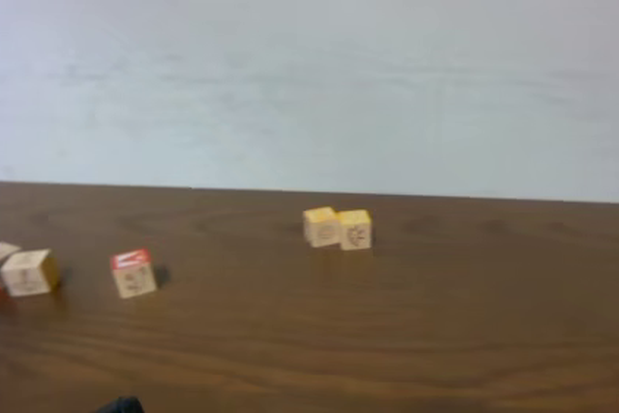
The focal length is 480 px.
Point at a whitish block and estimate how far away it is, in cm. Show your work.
Location: (29, 270)
Edge pixels: (27, 252), (33, 293)
Size in the image = sqrt((33 - 27)**2 + (293 - 252)**2) = 41 px
Physical size ~ 3.5 cm
Depth = focal length * physical size / size in the image = 480 * 3.5 / 41 = 41.0 cm
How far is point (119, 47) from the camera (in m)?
0.535
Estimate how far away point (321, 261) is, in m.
0.463
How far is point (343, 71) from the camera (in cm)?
52.3
